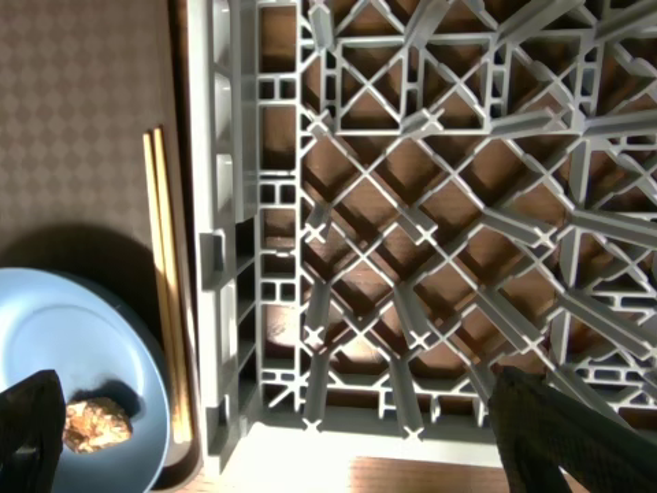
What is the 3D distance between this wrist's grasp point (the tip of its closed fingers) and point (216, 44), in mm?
178

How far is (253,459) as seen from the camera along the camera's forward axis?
0.35 metres

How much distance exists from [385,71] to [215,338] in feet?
0.62

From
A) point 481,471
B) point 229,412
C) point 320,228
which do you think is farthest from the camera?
point 481,471

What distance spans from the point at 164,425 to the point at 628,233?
1.024 ft

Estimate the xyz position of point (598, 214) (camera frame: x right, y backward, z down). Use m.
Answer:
(0.154, -0.271, -0.019)

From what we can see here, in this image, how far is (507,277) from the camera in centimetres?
30.0

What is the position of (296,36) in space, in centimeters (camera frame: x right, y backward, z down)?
(-2.1, -28.2, -13.4)

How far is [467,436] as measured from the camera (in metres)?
0.31

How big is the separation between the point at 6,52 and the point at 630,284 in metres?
0.45

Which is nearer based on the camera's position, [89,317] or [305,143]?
[305,143]

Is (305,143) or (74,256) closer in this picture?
(305,143)

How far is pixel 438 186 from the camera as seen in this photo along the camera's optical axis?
11.19 inches

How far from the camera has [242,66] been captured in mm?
255

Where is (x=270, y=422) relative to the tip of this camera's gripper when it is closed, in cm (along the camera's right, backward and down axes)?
(-3.1, -22.0, 9.1)

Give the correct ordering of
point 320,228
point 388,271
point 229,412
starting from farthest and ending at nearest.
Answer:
point 388,271 > point 229,412 > point 320,228

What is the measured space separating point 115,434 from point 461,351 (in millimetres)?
261

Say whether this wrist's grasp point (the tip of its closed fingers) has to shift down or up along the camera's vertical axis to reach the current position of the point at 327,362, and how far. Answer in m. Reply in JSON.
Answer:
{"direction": "down", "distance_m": 0.044}

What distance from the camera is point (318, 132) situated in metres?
0.28

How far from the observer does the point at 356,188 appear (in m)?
0.30

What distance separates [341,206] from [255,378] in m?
0.14

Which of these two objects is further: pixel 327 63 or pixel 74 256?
pixel 74 256

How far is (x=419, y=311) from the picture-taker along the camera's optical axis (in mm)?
273

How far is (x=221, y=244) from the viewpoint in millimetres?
230

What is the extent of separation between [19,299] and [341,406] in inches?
10.10

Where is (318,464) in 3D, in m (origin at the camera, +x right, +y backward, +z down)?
(-0.009, -0.347, 0.170)

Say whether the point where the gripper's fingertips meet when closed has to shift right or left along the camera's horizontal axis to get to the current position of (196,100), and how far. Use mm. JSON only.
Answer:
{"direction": "left", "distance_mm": 51}
